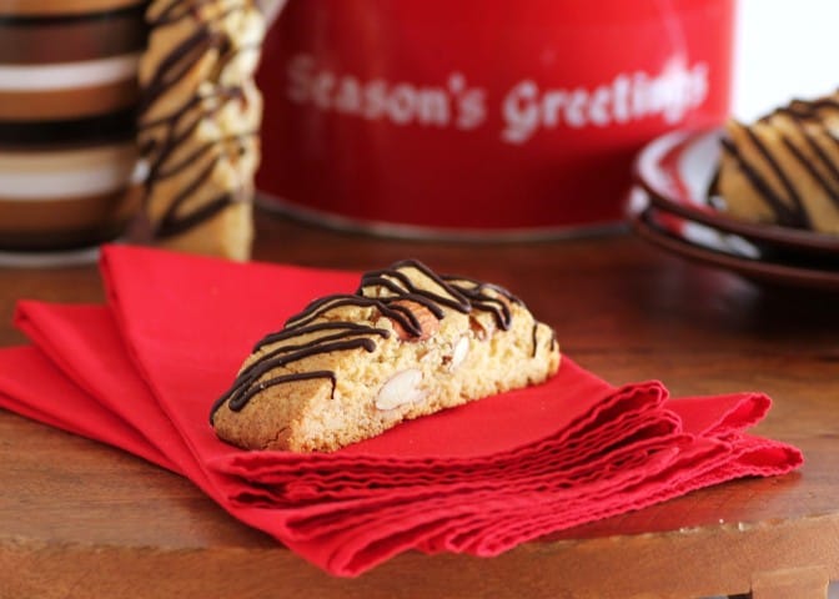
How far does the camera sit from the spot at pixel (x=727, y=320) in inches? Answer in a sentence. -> The camera is 27 inches from the spot at pixel (x=727, y=320).
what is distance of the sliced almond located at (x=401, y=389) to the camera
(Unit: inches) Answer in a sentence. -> The sliced almond located at (x=401, y=389) sits about 22 inches away.
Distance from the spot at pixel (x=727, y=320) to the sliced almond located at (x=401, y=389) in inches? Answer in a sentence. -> That's roughly 6 inches.
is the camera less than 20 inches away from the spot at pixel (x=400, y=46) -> no
